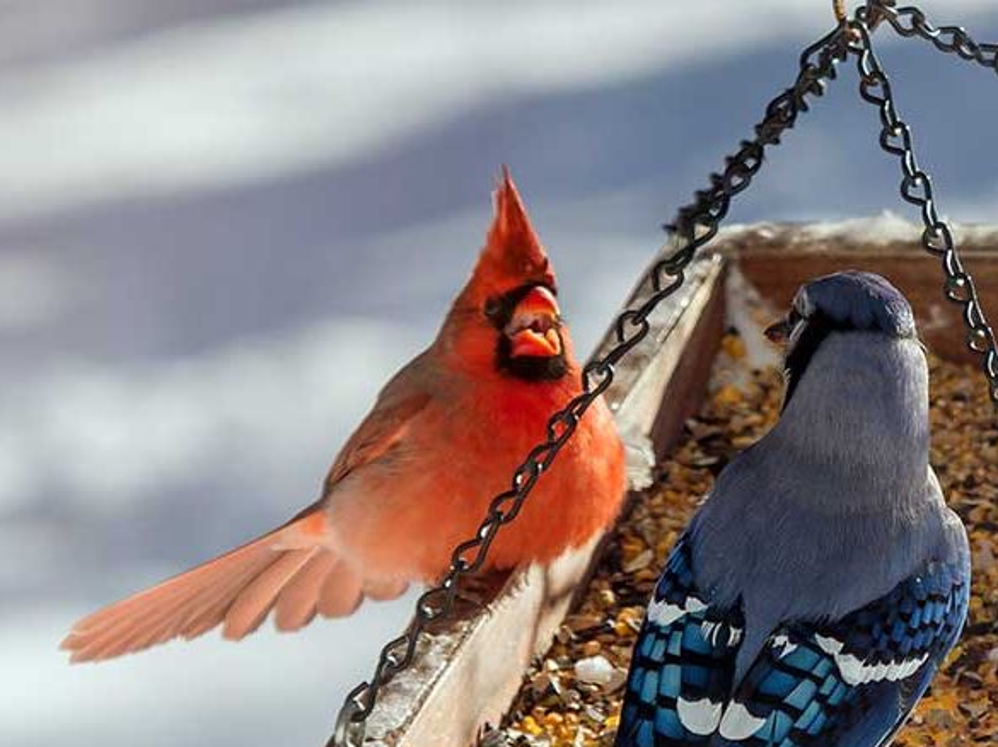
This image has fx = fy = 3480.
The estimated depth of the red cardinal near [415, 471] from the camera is 119.7 cm.
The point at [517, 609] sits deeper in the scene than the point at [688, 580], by 16.7 cm.
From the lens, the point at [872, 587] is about 100.0 cm away.
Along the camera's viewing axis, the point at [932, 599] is 100.5 cm out.
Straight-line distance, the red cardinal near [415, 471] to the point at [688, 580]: 21.6 cm.
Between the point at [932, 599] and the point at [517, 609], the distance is 20.7 cm.
